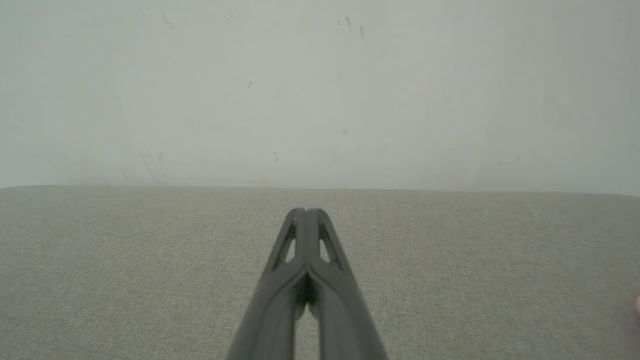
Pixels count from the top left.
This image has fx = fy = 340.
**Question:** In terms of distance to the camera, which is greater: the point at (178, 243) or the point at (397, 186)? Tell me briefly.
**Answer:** It's the point at (397, 186).

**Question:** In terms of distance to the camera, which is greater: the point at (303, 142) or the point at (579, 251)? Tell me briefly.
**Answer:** It's the point at (303, 142).

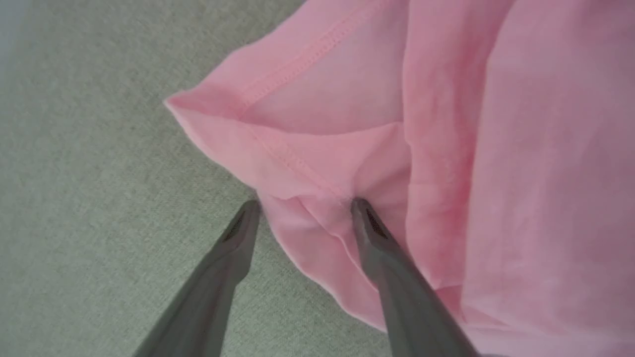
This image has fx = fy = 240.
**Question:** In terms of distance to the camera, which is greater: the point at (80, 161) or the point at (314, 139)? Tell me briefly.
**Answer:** It's the point at (80, 161).

